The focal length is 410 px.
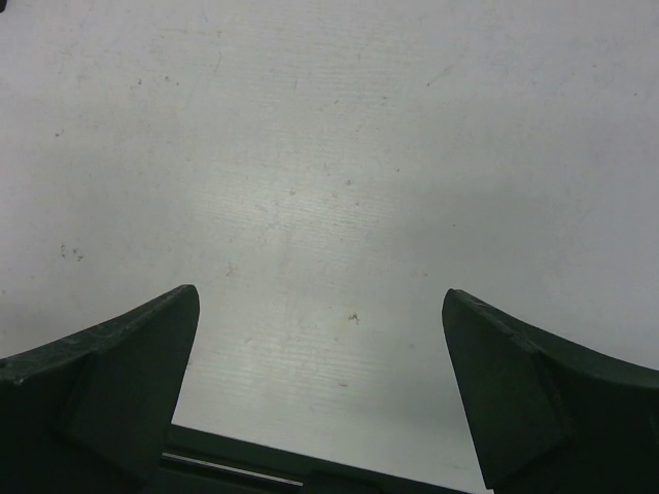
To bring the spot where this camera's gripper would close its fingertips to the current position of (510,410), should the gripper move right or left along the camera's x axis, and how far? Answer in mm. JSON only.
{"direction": "right", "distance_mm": 46}

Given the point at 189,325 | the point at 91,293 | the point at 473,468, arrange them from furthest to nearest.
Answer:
the point at 91,293 > the point at 473,468 > the point at 189,325

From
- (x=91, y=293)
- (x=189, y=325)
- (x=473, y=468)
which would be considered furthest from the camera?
(x=91, y=293)

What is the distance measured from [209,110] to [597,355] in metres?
0.312

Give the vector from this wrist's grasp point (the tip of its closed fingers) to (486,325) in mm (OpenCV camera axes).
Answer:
(46, 3, -40)

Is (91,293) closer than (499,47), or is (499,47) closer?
(499,47)

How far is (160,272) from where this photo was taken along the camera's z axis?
0.320 meters

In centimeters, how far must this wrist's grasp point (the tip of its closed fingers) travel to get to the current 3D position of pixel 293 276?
15.8

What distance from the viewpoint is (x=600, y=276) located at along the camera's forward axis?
0.914ft

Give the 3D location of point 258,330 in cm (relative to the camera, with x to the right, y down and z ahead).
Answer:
(-5.2, 6.4, 30.6)

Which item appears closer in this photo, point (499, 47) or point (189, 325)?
point (189, 325)

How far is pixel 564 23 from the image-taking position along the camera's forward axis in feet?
0.964

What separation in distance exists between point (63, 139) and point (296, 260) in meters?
0.226

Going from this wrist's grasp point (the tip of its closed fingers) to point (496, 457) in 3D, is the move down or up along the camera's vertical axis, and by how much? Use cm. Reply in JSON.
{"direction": "down", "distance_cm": 3.6}

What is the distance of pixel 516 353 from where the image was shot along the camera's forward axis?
3.65 inches

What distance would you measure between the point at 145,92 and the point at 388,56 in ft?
0.654

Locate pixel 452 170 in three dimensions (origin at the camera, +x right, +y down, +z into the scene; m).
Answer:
(0.092, -0.055, 0.297)

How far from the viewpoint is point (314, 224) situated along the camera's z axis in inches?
12.07

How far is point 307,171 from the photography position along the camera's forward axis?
0.310m

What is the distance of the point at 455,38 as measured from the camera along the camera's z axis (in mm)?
303

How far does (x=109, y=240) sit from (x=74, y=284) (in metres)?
0.047

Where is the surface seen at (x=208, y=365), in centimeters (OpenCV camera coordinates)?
(-9.1, 9.2, 30.9)

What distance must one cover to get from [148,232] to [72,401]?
0.269m

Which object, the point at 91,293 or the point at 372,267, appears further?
the point at 91,293

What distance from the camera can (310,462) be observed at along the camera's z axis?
11.75 inches

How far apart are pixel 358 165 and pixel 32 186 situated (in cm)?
27.6

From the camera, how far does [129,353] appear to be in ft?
0.318
